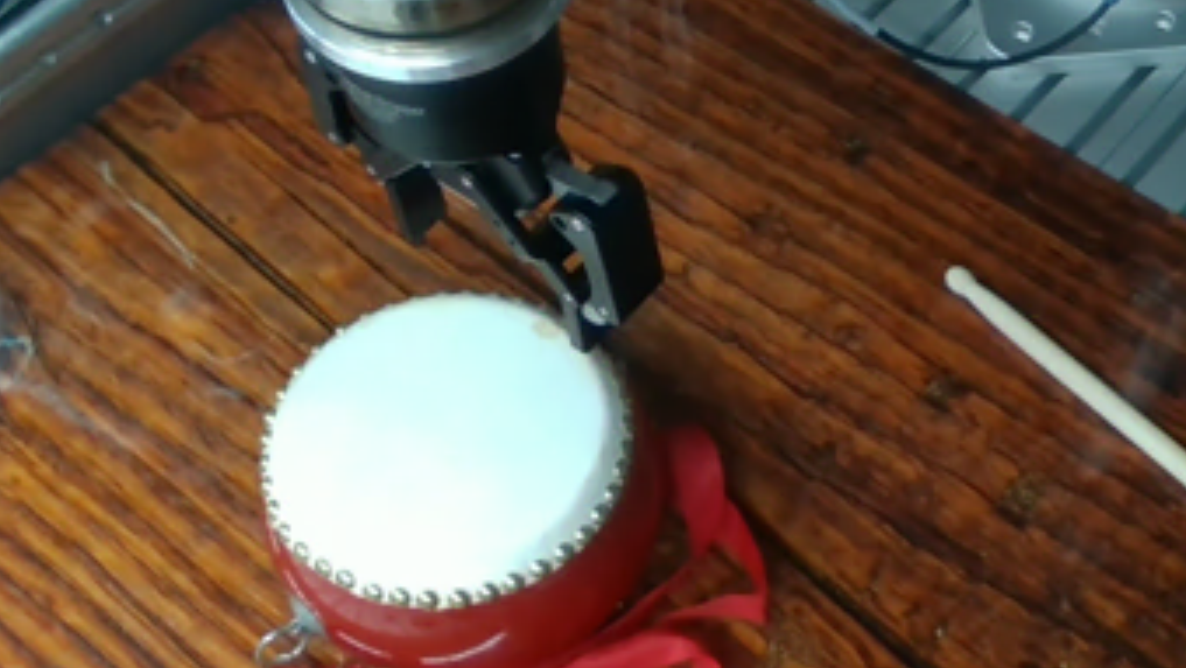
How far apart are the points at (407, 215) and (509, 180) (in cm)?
10.8
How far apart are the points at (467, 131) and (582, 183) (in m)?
0.045
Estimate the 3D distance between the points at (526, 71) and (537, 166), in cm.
4.3
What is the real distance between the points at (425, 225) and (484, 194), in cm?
10.6
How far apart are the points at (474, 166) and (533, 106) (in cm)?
4.2
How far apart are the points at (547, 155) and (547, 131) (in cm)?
1.2
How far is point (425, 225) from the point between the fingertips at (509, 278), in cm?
4.4
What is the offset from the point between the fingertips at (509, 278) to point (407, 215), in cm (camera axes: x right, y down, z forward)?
-4.0, -2.5, -0.4
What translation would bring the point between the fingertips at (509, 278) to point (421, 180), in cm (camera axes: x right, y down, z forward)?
-3.3, -3.8, -0.9
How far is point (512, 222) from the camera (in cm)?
57.2
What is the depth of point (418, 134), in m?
0.522
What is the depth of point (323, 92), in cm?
60.0
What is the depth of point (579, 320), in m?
0.612
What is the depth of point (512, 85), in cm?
51.8
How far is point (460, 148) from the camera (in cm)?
52.8
